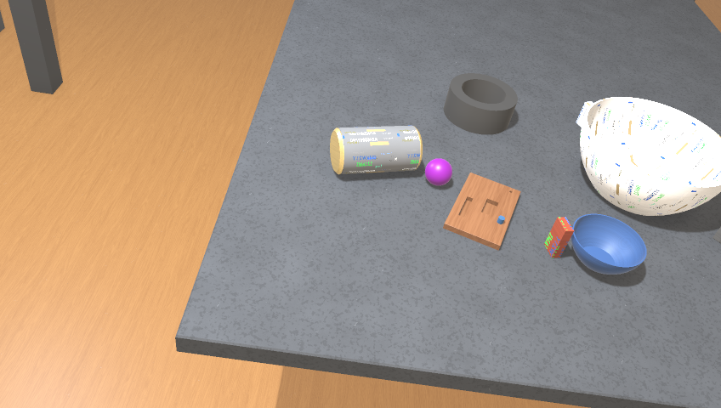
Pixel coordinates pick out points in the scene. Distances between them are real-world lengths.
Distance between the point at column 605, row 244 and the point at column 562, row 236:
9.4 cm
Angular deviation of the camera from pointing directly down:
48°
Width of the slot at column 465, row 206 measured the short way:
0.9 cm
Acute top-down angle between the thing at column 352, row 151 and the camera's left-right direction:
14°
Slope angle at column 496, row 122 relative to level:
90°
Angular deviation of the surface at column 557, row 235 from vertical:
0°
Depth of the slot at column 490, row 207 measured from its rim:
0.7 cm
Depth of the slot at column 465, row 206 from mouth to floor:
0.6 cm
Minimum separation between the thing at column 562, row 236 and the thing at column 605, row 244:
0.5 cm
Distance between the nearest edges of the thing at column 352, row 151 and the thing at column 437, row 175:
1.0 cm
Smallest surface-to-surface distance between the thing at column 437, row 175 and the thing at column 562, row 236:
15.7 cm
